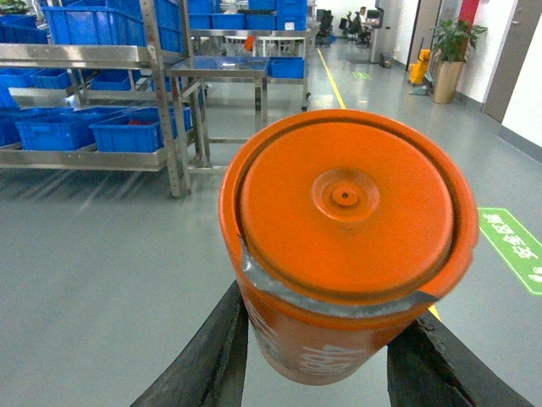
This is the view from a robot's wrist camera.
Question: depth of the point at (416, 331)
Give it in centimeters. Round it.
Answer: 8 cm

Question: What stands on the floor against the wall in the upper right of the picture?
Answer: It is a green plant in a tall tan pot.

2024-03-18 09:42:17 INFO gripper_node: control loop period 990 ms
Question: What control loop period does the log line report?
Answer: The log line reports a control loop period of 990 ms.

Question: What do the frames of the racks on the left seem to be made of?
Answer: They seem to be made of metal.

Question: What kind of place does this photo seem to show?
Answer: It looks like an indoor storage or work area with a smooth grey floor.

Question: quick q: the point at (501, 248) farther from cam than the round orange plastic cap located at (342, 242)?
Answer: Yes

